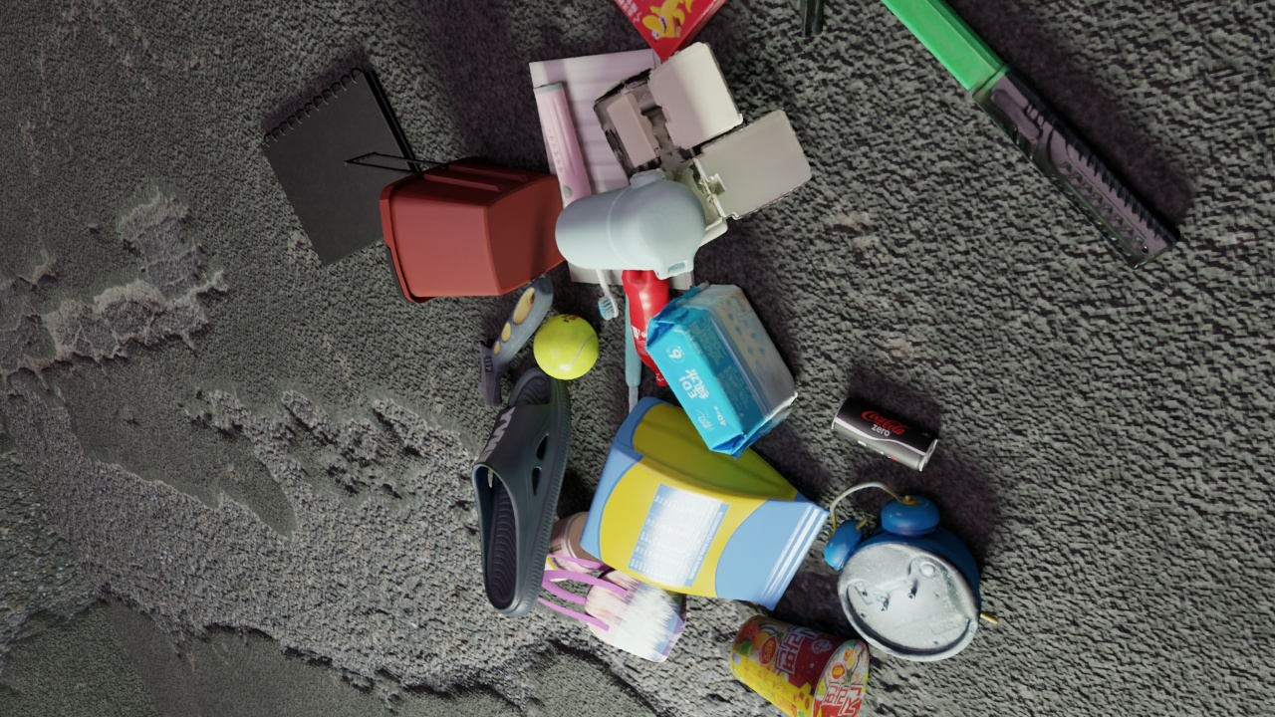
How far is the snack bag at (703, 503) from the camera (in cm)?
88.5
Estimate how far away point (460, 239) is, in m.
0.82
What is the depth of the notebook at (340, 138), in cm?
104.0
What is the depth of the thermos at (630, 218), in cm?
73.3
